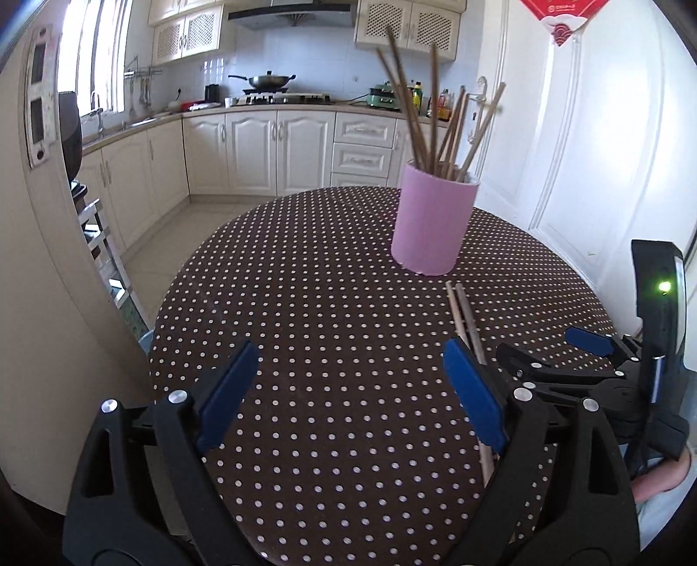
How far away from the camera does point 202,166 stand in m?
1.745

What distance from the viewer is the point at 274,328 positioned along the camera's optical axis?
20.9cm

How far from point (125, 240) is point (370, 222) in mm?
1611

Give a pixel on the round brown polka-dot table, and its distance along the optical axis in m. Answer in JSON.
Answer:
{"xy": [305, 305], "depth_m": 0.237}

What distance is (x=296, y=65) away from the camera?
66.39 inches

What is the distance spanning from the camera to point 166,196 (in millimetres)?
1551

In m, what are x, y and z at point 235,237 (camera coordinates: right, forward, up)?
(-0.142, 0.308, 0.040)

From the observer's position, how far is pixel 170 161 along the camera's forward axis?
1.501 metres

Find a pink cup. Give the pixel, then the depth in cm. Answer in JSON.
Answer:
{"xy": [431, 222], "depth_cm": 25.4}

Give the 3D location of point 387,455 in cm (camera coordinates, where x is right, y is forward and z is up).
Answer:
(2.1, 13.7, -11.4)

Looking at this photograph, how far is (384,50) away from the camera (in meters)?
1.515

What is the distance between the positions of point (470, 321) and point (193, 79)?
277.9 centimetres

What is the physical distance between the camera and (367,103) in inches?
69.51

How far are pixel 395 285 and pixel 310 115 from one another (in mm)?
1666

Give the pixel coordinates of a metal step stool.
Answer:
(100, 253)

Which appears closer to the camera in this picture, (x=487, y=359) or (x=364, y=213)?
(x=487, y=359)

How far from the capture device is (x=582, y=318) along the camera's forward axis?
24.7 cm

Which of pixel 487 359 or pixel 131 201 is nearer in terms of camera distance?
pixel 487 359

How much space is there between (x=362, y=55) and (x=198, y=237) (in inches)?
71.86
